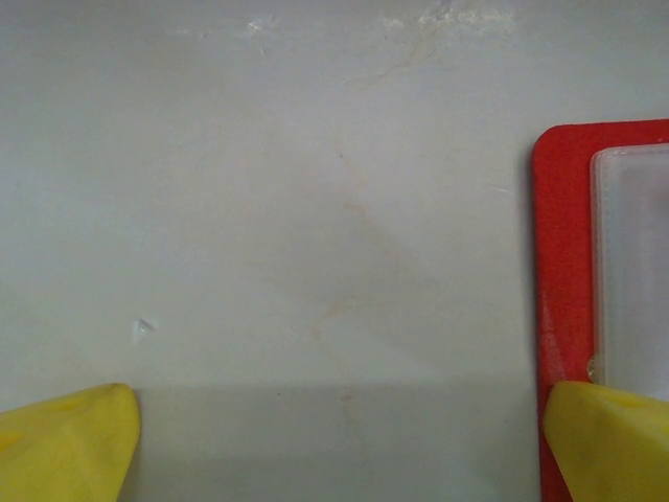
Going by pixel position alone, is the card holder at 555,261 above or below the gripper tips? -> above
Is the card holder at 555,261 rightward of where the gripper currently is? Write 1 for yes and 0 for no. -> 1
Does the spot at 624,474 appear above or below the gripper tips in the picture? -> below
